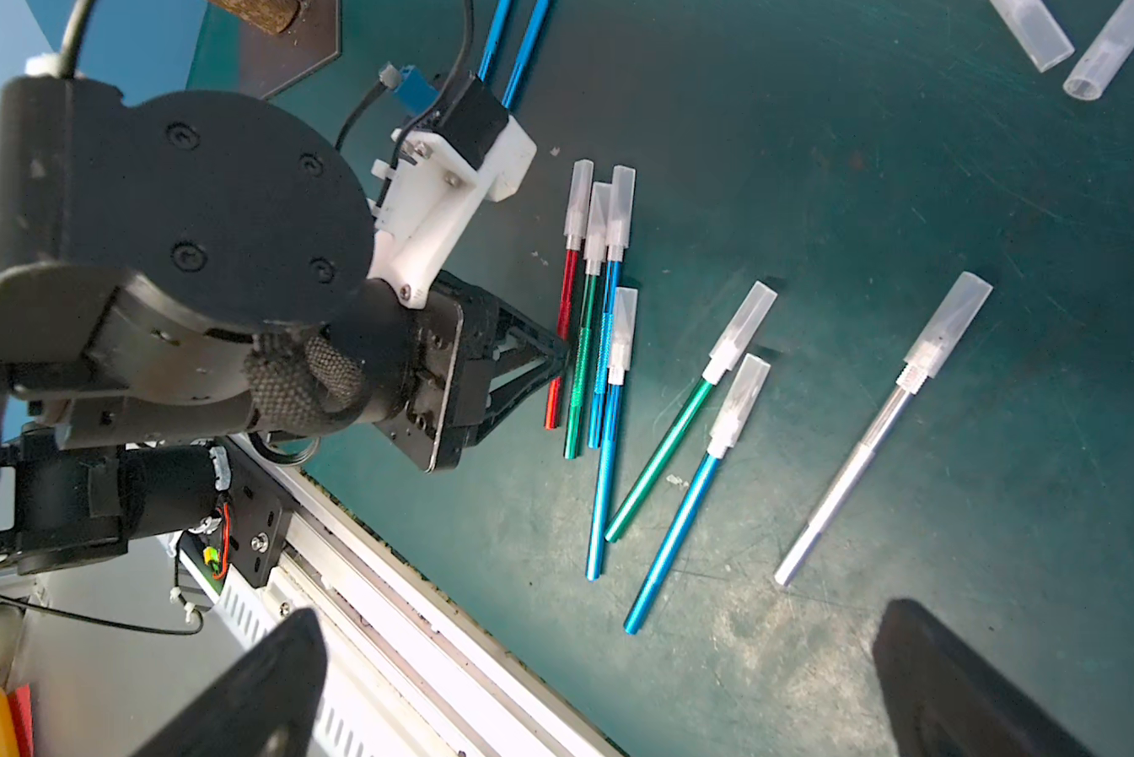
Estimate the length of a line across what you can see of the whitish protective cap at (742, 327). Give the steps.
Physical size ≈ 5.0 cm
Edge pixels: (708, 381), (768, 287)
Size in pixels = √((768 − 708)² + (381 − 287)²) = 112 px
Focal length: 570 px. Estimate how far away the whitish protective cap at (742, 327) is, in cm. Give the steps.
Distance from the camera = focal length × physical size / size in pixels = 570 × 5.0 / 112 = 25.4 cm
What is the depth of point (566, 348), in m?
0.311
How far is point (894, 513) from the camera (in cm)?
23.4
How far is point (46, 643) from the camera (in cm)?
61.1
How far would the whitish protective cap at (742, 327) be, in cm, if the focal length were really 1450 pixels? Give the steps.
Distance from the camera = focal length × physical size / size in pixels = 1450 × 5.0 / 112 = 64.7 cm
